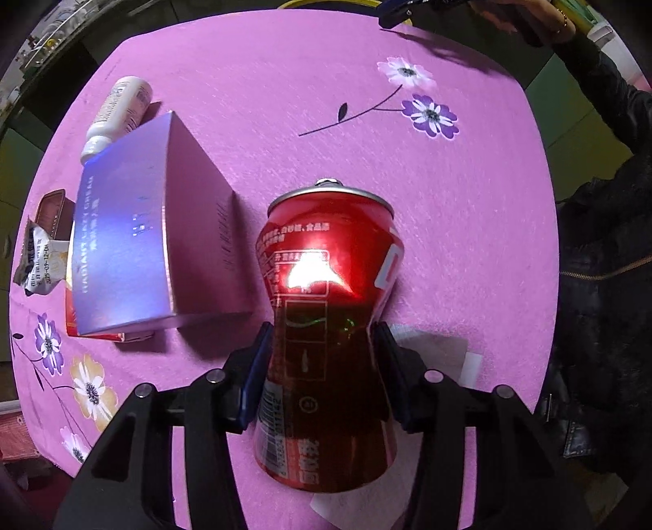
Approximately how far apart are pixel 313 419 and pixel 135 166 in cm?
10.3

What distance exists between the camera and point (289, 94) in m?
0.155

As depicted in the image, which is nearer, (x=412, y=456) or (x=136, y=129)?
(x=136, y=129)

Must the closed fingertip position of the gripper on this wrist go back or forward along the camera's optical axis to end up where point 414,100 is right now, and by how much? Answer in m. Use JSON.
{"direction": "forward", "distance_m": 0.026}

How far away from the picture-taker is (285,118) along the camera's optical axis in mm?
151

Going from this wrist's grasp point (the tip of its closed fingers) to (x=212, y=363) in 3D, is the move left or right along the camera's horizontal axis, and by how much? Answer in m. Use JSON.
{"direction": "left", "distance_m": 0.063}

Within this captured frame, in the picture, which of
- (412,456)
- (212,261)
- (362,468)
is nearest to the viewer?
(362,468)

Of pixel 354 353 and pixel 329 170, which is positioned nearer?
pixel 354 353

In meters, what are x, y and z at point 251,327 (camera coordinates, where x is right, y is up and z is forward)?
(-0.039, -0.033, 0.129)

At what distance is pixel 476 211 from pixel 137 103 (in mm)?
276

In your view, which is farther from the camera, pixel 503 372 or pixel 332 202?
pixel 503 372

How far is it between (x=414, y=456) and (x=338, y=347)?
0.117 metres

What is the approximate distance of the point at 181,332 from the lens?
128 mm

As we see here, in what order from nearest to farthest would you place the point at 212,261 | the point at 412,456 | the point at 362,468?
the point at 362,468 → the point at 212,261 → the point at 412,456

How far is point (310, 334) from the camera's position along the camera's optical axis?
0.075 m

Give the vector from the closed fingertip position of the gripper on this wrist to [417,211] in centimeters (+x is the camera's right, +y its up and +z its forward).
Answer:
(5.7, 6.8, 1.1)

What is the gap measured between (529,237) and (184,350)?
9.80 inches

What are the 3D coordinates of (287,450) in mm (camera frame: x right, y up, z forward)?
(-12, -60, 65)

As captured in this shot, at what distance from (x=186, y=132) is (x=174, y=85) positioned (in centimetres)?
16.6

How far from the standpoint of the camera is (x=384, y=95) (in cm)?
15.7

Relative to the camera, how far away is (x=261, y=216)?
0.139 m

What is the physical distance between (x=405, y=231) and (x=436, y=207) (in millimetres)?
28

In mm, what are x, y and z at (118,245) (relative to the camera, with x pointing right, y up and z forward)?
(-66, 7, 60)

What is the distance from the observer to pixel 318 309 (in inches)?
2.99

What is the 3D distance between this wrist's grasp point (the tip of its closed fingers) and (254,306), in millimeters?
40

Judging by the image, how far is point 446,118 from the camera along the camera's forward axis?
155 mm

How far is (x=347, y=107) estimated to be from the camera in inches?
6.04
